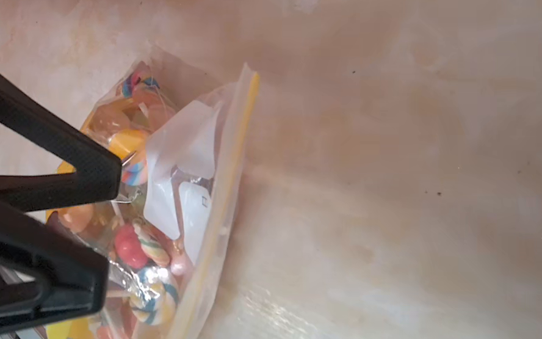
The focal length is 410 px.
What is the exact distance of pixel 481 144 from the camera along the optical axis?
177 millimetres

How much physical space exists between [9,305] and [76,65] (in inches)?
10.26

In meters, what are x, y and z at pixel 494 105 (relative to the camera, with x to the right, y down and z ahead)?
(0.074, -0.021, 0.176)

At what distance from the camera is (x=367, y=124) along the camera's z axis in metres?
0.20

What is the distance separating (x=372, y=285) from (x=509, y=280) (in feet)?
0.14

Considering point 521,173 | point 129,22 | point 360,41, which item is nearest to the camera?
point 521,173

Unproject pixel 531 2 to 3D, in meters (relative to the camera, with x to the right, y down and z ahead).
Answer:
(0.083, -0.053, 0.173)

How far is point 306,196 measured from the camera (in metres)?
0.20

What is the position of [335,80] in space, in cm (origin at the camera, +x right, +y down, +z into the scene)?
(2.5, -3.7, 20.2)

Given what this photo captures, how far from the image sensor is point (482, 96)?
17.8cm

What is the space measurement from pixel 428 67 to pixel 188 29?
0.13 m

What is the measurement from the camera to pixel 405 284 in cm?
18.4

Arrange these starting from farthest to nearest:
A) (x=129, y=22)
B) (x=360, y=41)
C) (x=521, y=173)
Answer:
1. (x=129, y=22)
2. (x=360, y=41)
3. (x=521, y=173)

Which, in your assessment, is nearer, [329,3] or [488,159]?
[488,159]

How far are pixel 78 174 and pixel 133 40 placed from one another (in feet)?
0.59

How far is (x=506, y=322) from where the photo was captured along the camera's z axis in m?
0.17

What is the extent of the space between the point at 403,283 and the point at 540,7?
0.329 feet

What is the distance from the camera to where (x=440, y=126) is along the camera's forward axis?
0.18m

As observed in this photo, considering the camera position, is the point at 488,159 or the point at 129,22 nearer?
the point at 488,159

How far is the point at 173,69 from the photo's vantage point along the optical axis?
0.817 feet

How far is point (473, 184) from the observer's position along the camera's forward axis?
177mm

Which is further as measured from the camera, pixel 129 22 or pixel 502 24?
pixel 129 22

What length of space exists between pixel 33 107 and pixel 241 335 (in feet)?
0.51
